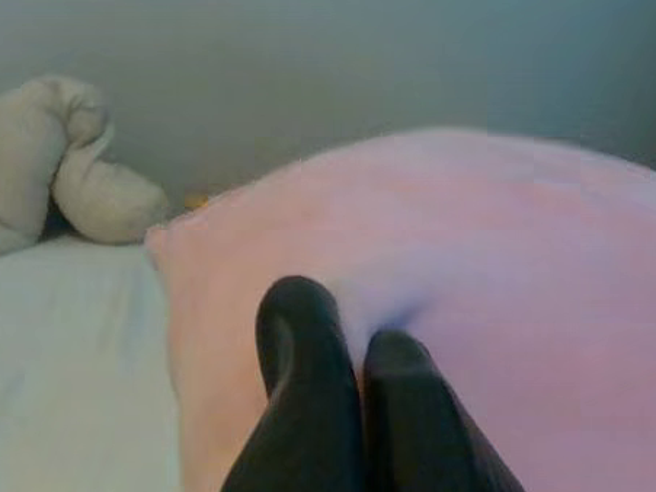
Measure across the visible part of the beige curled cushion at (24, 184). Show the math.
Physical span: about 27.2 cm
Endpoints: (14, 89), (31, 245)
Apparent span = sqrt((31 - 14)^2 + (245 - 89)^2) = 157 px
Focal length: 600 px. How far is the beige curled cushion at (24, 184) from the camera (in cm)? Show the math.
Distance = focal length * physical span / apparent span = 600 * 27.2 / 157 = 103.9 cm
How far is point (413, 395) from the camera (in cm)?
7.1
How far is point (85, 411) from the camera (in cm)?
61.8
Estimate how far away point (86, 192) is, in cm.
106.2
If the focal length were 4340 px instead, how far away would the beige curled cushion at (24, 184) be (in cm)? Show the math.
Distance = focal length * physical span / apparent span = 4340 * 27.2 / 157 = 751.9 cm
